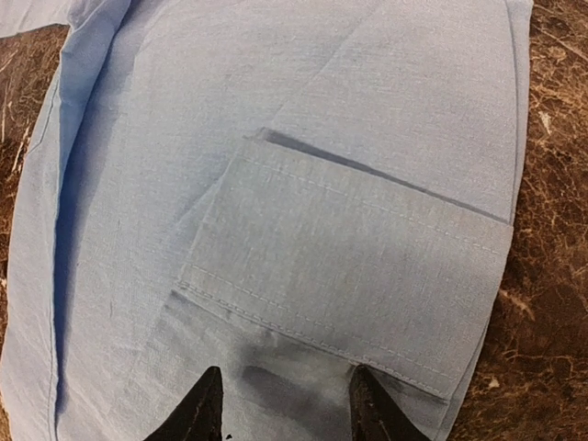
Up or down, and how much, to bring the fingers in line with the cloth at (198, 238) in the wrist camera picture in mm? 32 millimeters up
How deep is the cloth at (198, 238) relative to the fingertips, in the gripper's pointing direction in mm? About 38 millimeters
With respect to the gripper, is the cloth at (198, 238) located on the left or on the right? Left
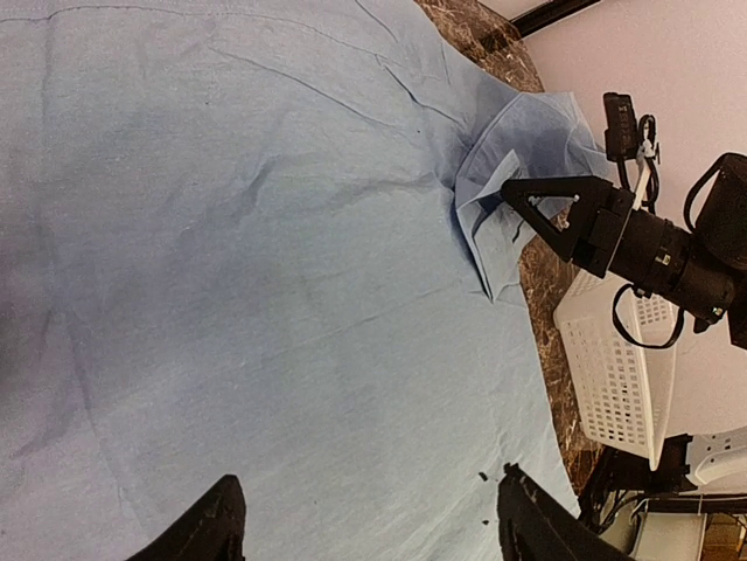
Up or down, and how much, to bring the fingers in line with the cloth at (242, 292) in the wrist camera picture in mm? 7 millimeters up
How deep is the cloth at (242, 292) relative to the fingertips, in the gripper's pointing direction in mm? About 105 millimeters
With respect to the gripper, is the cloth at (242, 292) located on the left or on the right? Left
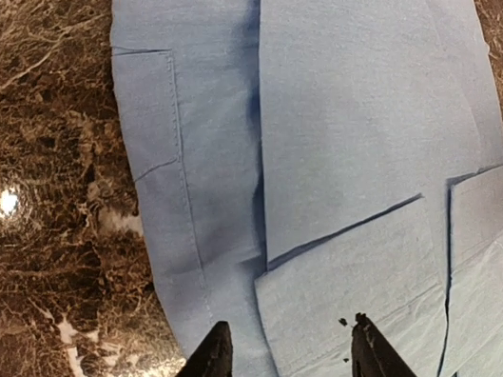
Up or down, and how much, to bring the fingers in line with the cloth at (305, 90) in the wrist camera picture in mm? 57 millimeters up
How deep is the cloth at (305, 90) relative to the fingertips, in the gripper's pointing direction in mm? About 83 millimeters
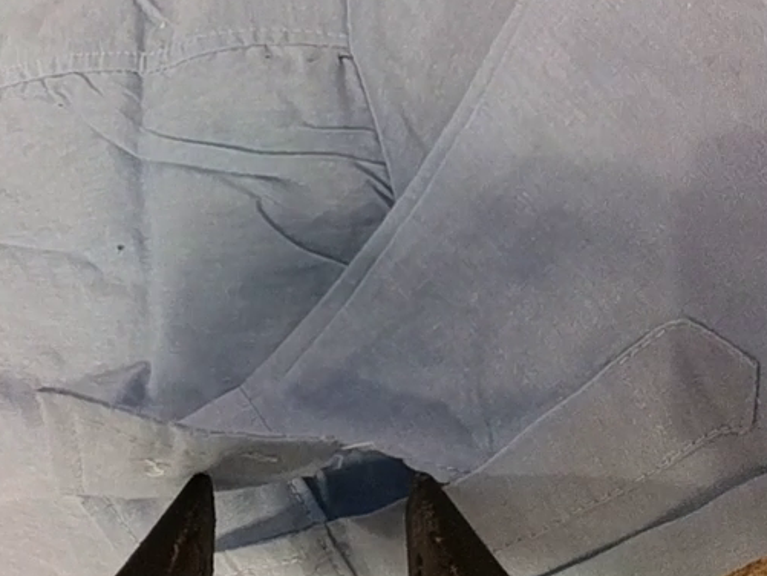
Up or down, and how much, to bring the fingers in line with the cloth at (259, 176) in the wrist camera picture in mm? 41 millimeters up
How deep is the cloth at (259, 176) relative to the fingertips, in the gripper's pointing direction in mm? About 68 millimeters
